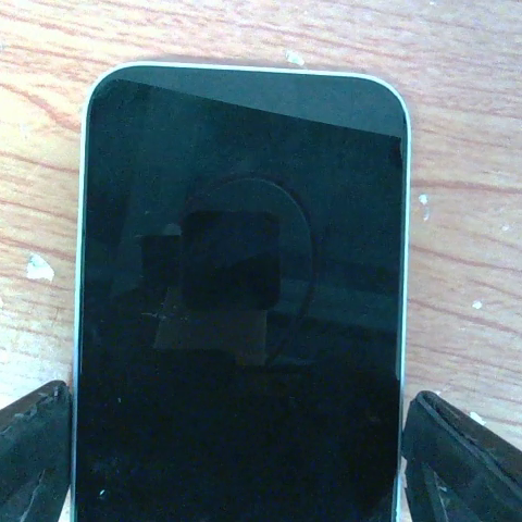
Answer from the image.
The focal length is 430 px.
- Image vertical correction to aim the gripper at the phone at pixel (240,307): up
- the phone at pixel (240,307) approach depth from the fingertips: 10 mm
